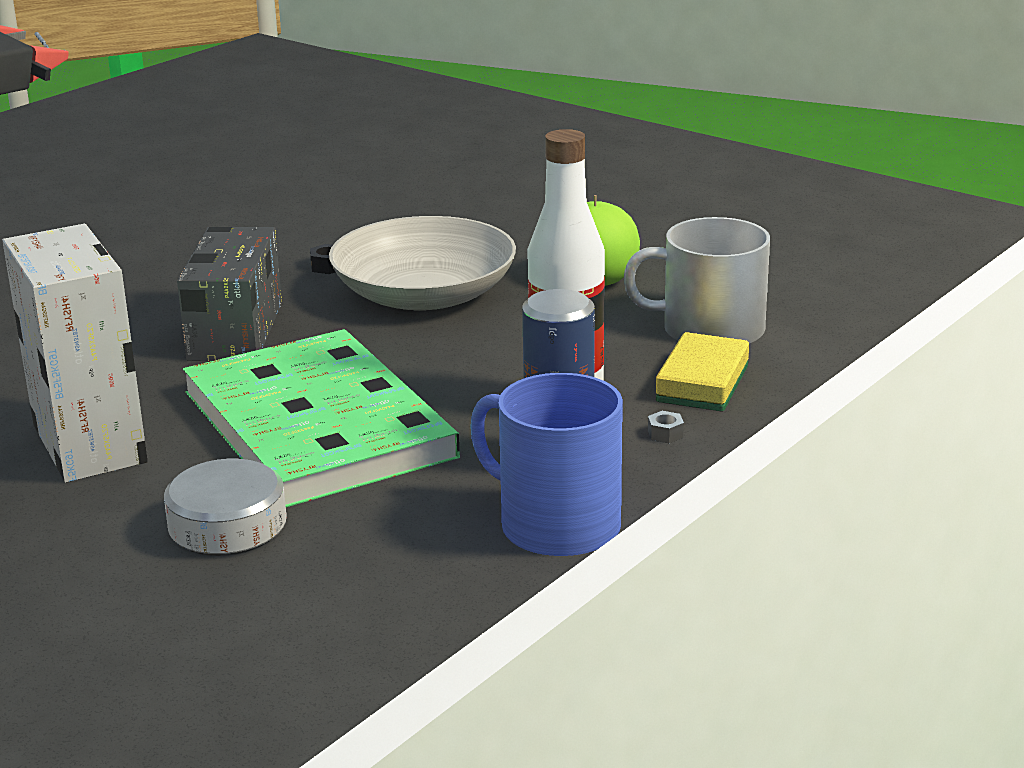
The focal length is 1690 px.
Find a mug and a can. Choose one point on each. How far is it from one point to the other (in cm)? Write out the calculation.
Mug: at (556, 464), depth ≈ 115.3 cm
Can: at (225, 507), depth ≈ 118.6 cm
Gap in the image plane ≈ 23.3 cm
Depth gap = 118.6 − 115.3 = 3.3 cm
Straight-line distance = √(gap in the image plane² + depth gap²) = √(23.3² + 3.3²) = 23.5 cm
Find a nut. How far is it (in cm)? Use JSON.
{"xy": [665, 426], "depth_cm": 132.3}
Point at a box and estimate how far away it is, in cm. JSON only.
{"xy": [229, 292], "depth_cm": 143.9}
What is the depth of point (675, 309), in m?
1.480
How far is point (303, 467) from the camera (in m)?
1.259
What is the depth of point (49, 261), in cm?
125.6
